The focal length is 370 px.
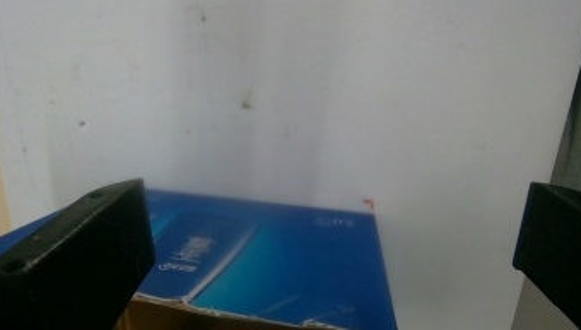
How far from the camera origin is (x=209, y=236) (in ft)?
0.856

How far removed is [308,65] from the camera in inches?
11.97

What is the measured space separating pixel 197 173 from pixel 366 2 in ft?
0.661

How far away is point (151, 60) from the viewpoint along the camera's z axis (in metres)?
0.318

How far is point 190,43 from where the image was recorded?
31.1cm

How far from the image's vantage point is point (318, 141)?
318 mm

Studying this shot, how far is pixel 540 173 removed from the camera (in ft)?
0.994

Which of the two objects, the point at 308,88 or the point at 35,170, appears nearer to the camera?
the point at 308,88

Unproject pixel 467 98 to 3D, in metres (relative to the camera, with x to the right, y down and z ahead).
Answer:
(0.141, -0.053, 0.295)

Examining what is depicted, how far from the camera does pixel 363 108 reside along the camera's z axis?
30.7 cm

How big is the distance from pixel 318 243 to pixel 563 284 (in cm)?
18.9

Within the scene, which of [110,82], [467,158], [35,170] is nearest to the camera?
[467,158]

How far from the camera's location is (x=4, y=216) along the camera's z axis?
1.250 ft

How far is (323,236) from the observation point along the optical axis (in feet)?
0.894

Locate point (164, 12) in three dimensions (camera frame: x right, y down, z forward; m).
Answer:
(-0.102, -0.124, 0.307)

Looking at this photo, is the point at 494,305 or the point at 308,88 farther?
the point at 494,305

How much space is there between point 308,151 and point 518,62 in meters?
0.178

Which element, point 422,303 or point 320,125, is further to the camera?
point 422,303

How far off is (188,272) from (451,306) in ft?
0.849

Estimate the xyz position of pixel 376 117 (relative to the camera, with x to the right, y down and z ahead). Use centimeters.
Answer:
(7.1, -3.9, 30.7)

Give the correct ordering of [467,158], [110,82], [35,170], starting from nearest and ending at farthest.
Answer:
[467,158], [110,82], [35,170]

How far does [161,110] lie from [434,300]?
30.5cm

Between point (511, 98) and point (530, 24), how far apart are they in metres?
0.054
